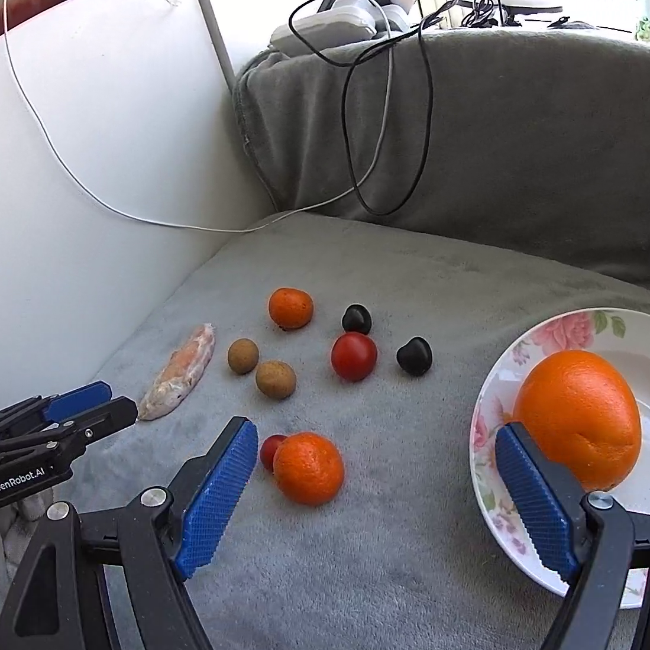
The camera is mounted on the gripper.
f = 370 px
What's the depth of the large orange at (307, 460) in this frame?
17.5 cm
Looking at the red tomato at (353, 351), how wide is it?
3.0 cm
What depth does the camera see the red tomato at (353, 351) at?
23.9 cm
